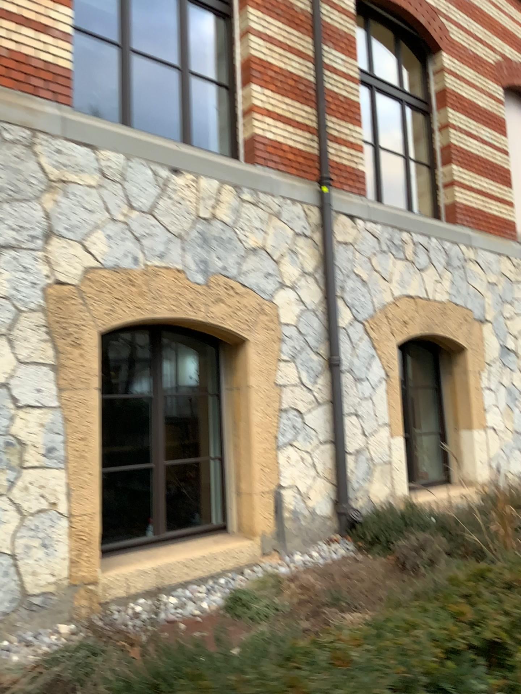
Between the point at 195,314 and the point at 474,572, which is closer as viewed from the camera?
the point at 474,572

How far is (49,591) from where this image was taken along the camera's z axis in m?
3.60

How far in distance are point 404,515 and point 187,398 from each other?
2.08 metres

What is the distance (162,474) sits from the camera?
15.2 feet

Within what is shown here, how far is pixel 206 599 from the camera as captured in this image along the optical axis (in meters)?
3.81

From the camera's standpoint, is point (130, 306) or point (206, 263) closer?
point (130, 306)

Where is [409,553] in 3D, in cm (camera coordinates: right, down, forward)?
(107, 152, 408)

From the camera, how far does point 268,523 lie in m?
4.71

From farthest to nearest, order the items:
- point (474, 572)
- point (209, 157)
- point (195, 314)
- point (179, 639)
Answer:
point (209, 157)
point (195, 314)
point (179, 639)
point (474, 572)

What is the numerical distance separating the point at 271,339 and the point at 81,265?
1727mm

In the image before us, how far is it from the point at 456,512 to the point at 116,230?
362 cm

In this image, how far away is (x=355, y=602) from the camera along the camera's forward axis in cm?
369

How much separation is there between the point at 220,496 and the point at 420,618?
12.2ft

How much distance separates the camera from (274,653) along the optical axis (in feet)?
4.26

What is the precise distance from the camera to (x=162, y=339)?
4812mm

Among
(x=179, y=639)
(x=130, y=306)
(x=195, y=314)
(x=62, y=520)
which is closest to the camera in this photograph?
(x=179, y=639)

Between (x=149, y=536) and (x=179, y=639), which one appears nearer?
(x=179, y=639)

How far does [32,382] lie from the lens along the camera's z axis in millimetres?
3688

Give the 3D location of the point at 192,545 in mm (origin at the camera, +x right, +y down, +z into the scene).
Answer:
(-520, 1604, 4473)

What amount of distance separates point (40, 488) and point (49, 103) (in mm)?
2647

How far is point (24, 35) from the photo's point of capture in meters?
4.02

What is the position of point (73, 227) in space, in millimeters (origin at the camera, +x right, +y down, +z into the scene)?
(-1292, -777, 3982)

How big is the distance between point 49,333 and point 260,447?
195 centimetres
